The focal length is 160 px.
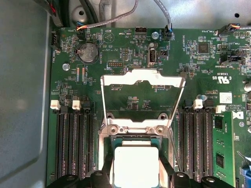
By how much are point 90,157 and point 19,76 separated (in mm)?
98

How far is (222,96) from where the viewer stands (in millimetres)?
162

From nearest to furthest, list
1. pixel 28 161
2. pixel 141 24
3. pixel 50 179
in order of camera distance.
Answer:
pixel 28 161 → pixel 50 179 → pixel 141 24

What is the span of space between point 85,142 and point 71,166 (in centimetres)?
2.8

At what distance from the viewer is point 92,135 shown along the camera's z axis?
0.157 metres

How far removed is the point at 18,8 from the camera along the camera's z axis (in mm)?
117

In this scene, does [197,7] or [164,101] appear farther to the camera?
[197,7]

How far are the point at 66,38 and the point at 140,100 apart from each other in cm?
10.4

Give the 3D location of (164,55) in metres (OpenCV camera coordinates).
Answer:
(0.040, -0.042, 0.158)

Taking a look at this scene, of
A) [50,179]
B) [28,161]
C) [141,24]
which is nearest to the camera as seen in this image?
[28,161]

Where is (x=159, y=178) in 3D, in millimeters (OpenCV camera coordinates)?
(31, 75, 140)

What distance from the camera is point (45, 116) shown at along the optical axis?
0.157 metres

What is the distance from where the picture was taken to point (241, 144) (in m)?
0.159

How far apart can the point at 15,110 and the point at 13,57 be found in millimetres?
40

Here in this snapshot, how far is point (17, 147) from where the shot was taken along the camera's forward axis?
11.7cm

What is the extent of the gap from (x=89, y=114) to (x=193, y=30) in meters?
0.143

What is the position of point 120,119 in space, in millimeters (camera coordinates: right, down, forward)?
(-5, 23, 152)

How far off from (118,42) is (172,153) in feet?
0.423

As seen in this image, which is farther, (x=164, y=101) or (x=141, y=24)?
(x=141, y=24)

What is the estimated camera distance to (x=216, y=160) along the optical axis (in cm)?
14.6

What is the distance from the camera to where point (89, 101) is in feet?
0.490

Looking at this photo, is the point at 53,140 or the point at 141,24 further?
the point at 141,24

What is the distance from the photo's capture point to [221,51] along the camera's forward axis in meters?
0.166
